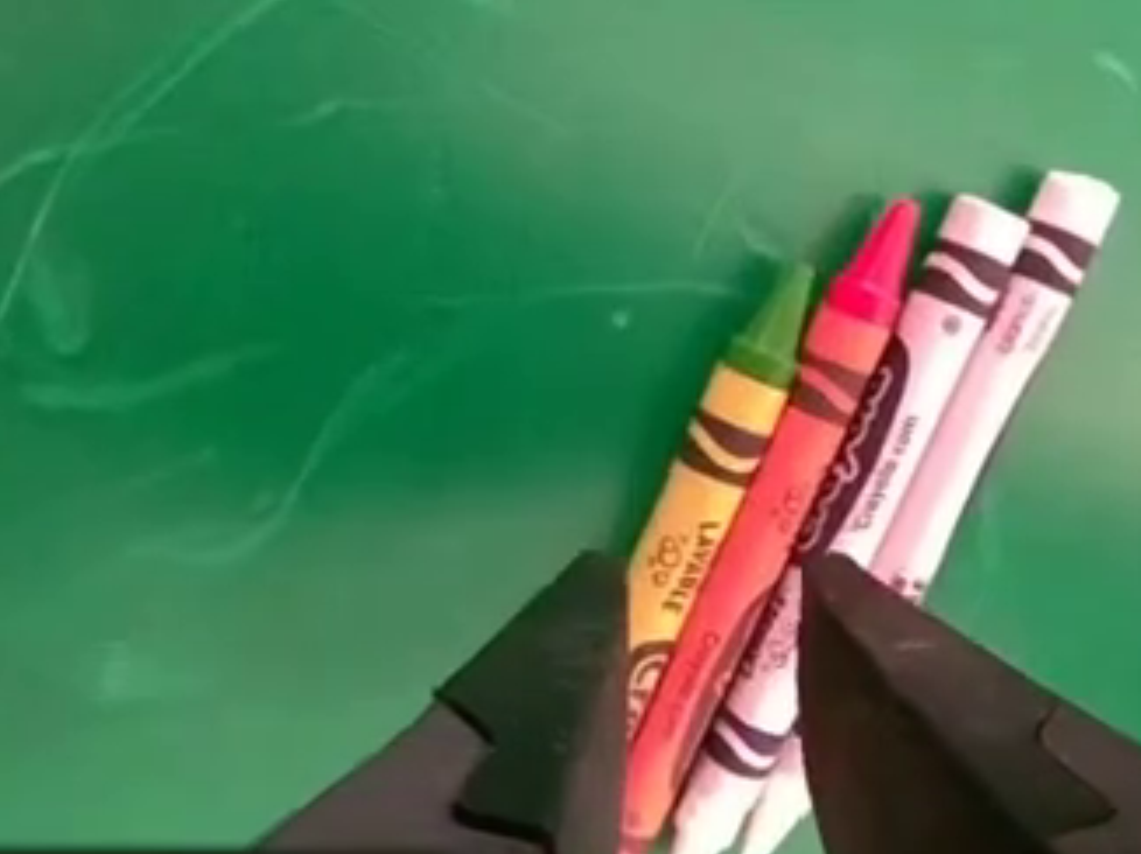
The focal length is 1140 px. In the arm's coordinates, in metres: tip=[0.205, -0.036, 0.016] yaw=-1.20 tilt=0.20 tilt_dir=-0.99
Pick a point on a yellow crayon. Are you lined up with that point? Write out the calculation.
Yellow crayon: at (729, 428)
Spot straight below the gripper: (685, 532)
Offset right in the picture: about 0.004 m
Offset up in the picture: about 0.011 m
Picture right, in the arm's axes = (cos(yaw), sin(yaw)) = (cos(-1.20), sin(-1.20)) = (0.362, -0.932)
Picture up, in the arm's axes = (-sin(yaw), cos(yaw)) = (0.932, 0.362)
Move = offset right * picture right + offset up * picture up = 0.004 * (0.362, -0.932) + 0.011 * (0.932, 0.362) = (0.012, 0.000) m
Target = tip + move = (0.205, -0.036) + (0.012, 0.000) = (0.217, -0.036) m
Length of the move = sqrt(0.012^2 + 0.000^2) = 0.012 m
Lined up (within 0.02 m)? 0.012 < 0.02, so yes
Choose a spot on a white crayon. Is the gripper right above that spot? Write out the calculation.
White crayon: at (1072, 208)
Spot straight below the gripper: (685, 532)
Offset right in the picture: about 0.047 m
Offset up in the picture: about 0.034 m
Picture right, in the arm's axes = (cos(yaw), sin(yaw)) = (cos(-1.20), sin(-1.20)) = (0.362, -0.932)
Picture up, in the arm's axes = (-sin(yaw), cos(yaw)) = (0.932, 0.362)
Move = offset right * picture right + offset up * picture up = 0.047 * (0.362, -0.932) + 0.034 * (0.932, 0.362) = (0.049, -0.031) m
Target = tip + move = (0.205, -0.036) + (0.049, -0.031) = (0.254, -0.067) m
Length of the move = sqrt(0.049^2 + (-0.031)^2) = 0.058 m
Lined up (within 0.02 m)? 0.058 >= 0.02, so no
